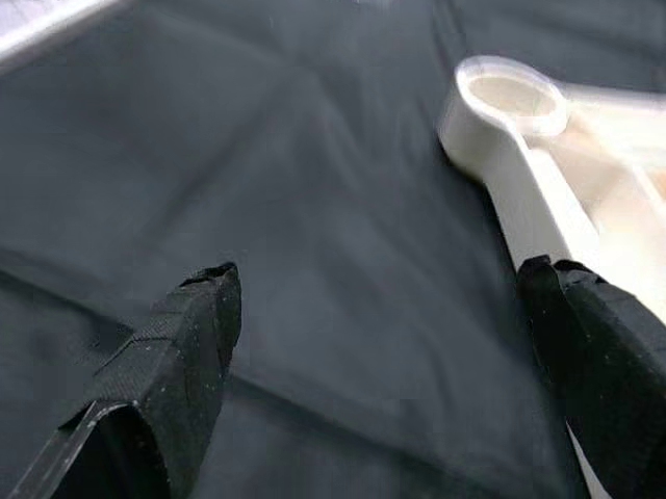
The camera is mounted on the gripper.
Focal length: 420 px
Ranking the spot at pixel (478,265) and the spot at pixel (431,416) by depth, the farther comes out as the spot at pixel (478,265).
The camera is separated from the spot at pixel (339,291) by nineteen centimetres.
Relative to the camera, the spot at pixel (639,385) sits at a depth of six centimetres.
